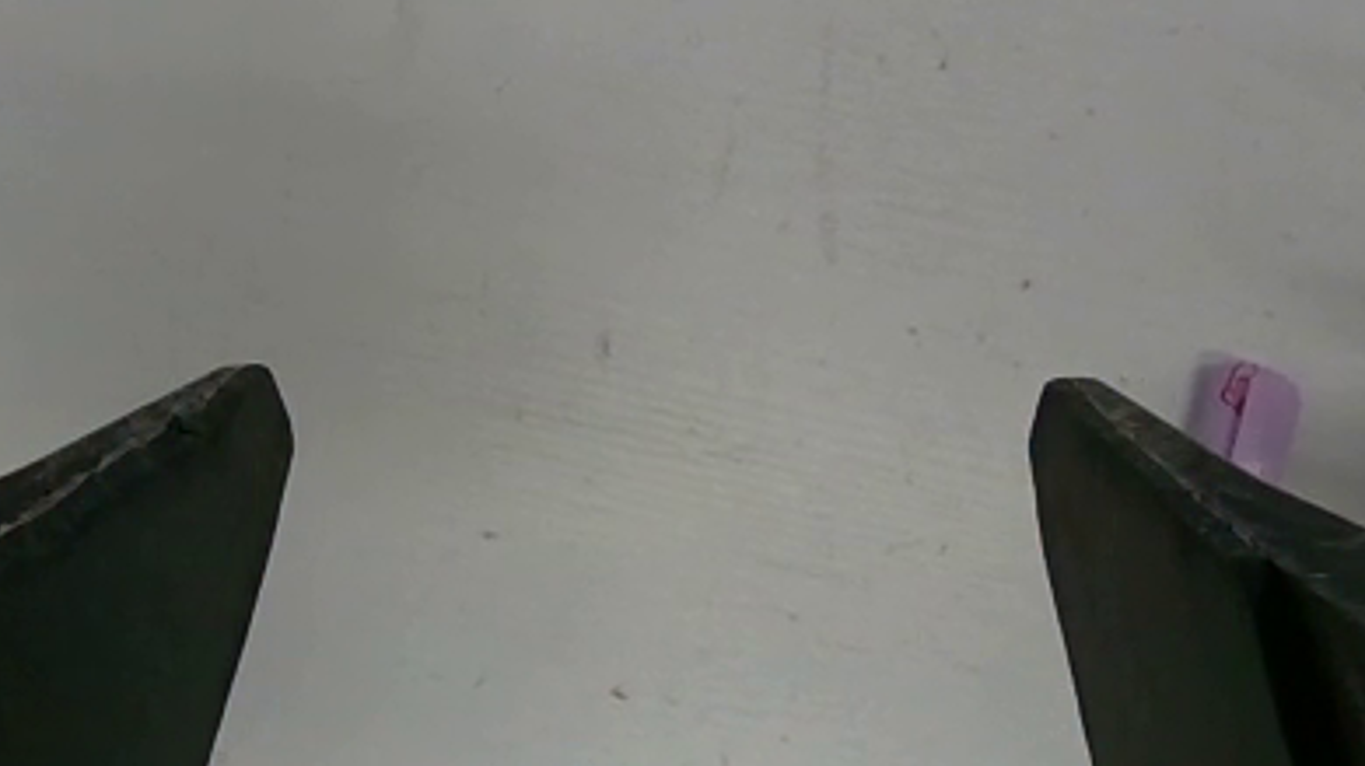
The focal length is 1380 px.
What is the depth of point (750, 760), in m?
0.32
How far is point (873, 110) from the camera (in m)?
0.36
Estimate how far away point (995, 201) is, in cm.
36.4
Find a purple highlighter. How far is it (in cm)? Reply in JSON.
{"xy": [1244, 410], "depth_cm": 36.4}
